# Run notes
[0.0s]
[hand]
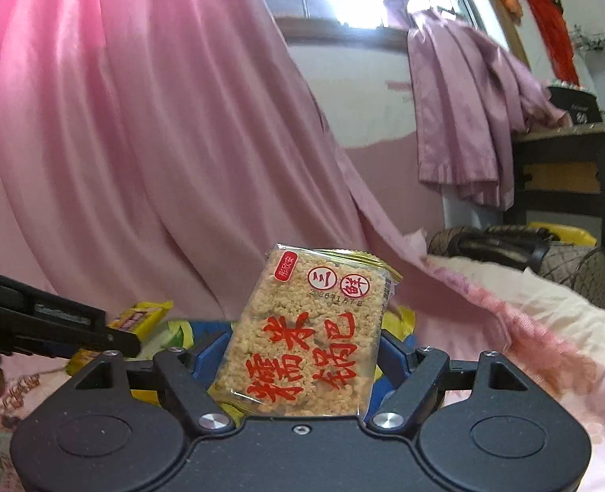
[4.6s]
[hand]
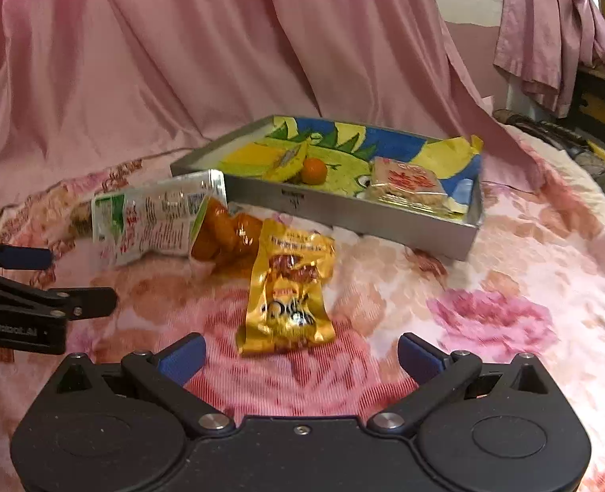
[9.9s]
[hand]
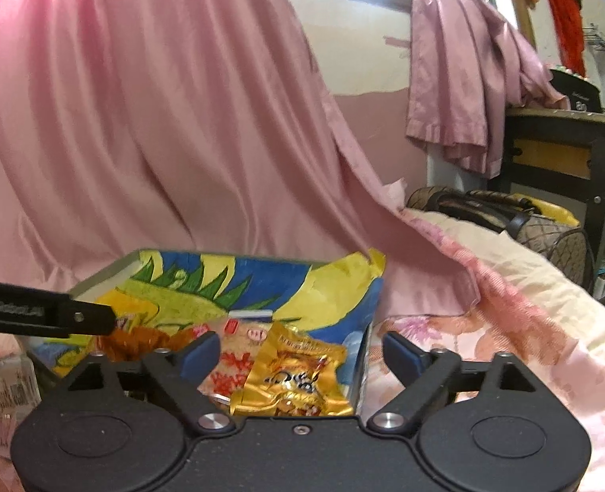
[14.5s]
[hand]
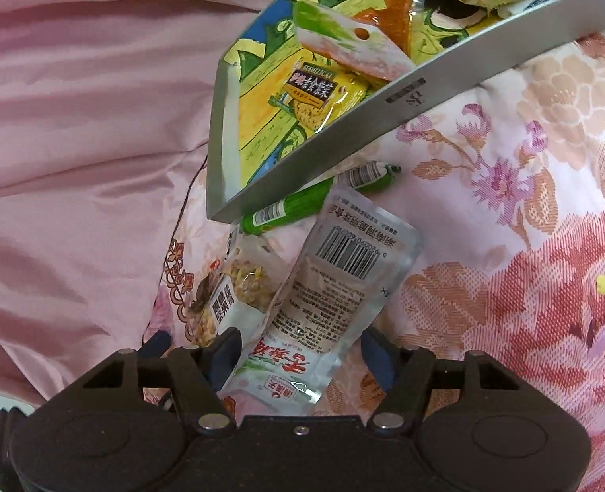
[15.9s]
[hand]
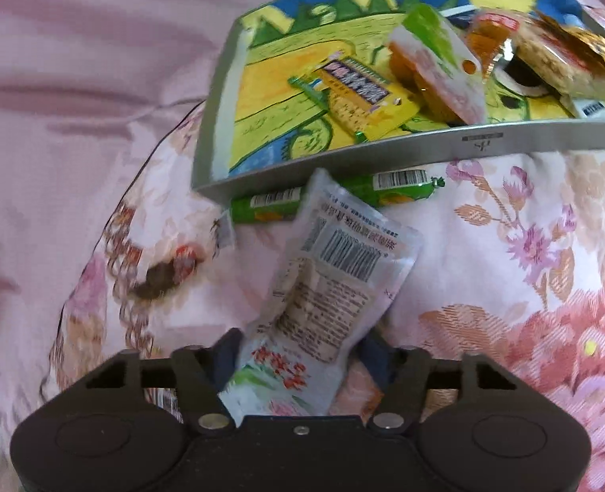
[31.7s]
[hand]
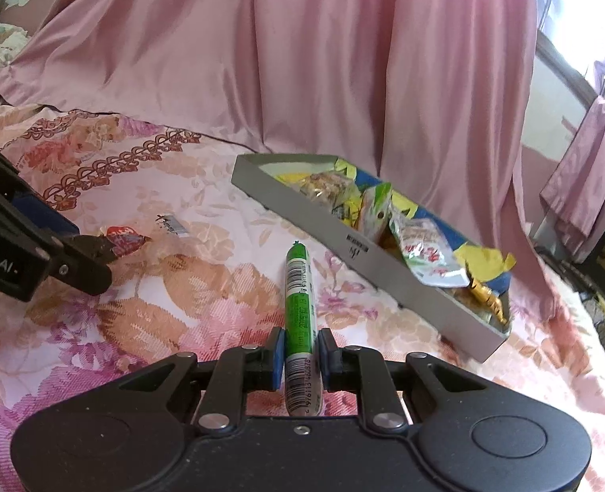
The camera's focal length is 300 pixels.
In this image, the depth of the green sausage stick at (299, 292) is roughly 6.4 in.
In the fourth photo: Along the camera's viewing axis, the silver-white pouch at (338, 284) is 6.7 in out.
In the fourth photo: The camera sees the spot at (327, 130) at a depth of 6.2 in.
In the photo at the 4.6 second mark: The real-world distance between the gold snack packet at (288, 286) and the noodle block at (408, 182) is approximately 6.3 in.
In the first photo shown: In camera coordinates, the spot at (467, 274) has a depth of 12.9 in.
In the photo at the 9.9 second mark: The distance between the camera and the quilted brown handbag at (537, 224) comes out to 12.5 in.
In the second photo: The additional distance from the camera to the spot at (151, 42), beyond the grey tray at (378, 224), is 5.1 in.
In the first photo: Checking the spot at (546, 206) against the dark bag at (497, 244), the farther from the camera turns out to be the spot at (546, 206).
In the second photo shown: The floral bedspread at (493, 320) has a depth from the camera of 7.6 in.
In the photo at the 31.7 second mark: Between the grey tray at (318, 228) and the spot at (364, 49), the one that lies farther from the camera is the spot at (364, 49).
